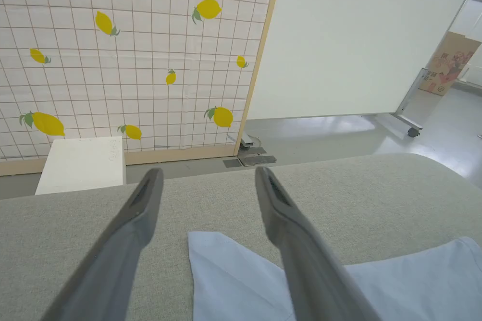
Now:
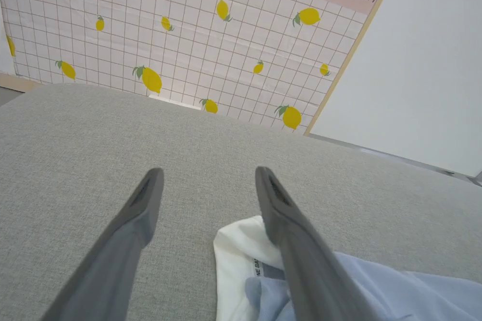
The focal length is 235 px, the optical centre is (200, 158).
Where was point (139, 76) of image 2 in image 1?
[31, 124]
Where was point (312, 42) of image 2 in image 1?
[220, 35]
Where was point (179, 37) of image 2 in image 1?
[62, 68]
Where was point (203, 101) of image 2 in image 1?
[121, 129]
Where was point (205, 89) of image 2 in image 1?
[119, 116]
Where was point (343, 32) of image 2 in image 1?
[250, 18]
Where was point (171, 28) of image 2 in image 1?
[47, 60]
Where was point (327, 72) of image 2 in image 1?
[245, 64]
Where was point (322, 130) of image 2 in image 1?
[255, 114]
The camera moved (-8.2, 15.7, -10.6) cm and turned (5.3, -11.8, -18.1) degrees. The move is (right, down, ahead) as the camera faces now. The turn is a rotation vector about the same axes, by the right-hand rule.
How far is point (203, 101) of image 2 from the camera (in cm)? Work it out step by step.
Same point in image 1: (121, 129)
Lens distortion: small
With the camera's turn undone = (121, 129) rotated by (-5.3, 11.8, 18.1) degrees = (181, 137)
Disparity in y = 137 - 101 = 36 px
Pixels from centre = 137 - 158 = -21 px
Depth = (focal length * move down - pixels from centre * move ahead) / disparity = (235 * 15.7 - (-21) * (-10.6)) / 36 = (3689.5 - 222.6) / 36 = 3466.9 / 36 = 96.3 cm
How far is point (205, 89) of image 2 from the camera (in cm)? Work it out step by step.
Same point in image 1: (119, 116)
Lens distortion: small
With the camera's turn undone = (119, 116) rotated by (-5.3, 11.8, 18.1) degrees = (183, 125)
Disparity in y = 125 - 89 = 36 px
Pixels from centre = 125 - 158 = -33 px
Depth = (focal length * move down - pixels from centre * move ahead) / disparity = (235 * 15.7 - (-33) * (-10.6)) / 36 = (3689.5 - 349.8) / 36 = 3339.7 / 36 = 92.8 cm
